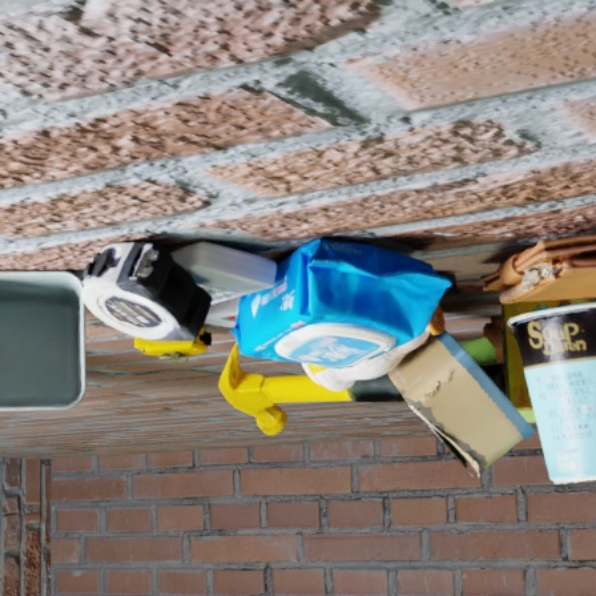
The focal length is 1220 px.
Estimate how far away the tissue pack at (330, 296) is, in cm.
77.4
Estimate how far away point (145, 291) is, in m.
0.706
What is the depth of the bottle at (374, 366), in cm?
91.8
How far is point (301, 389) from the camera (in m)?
1.101
